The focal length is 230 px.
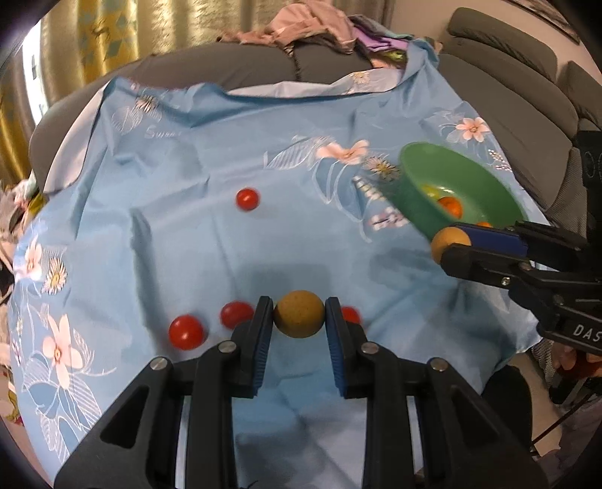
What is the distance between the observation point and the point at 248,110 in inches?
18.97

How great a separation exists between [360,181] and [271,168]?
0.403 ft

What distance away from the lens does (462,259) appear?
3.77 inches

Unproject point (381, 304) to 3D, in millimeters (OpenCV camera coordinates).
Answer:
(75, 56, 204)

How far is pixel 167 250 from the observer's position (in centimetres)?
23.1

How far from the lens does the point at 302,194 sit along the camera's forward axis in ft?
0.980

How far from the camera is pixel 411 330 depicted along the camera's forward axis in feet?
0.571

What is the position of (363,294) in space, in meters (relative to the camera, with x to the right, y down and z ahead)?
(0.059, 0.047, 0.214)

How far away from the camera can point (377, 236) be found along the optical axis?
25.2 cm

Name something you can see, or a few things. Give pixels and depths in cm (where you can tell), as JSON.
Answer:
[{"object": "tan round fruit", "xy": [298, 314], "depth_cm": 10.7}, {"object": "blue floral cloth", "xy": [187, 158], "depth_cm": 30.5}, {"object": "grey sofa seat", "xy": [507, 105]}, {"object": "green bowl", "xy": [474, 176], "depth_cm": 28.4}]

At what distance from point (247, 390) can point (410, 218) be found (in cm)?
23.6

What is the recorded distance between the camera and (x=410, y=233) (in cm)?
22.8

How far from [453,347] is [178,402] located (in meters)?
0.224

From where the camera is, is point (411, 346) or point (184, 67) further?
point (184, 67)

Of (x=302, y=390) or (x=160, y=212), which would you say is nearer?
(x=302, y=390)

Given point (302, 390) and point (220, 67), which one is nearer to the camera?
point (302, 390)

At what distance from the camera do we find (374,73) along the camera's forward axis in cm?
51.0

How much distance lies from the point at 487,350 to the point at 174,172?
436 millimetres
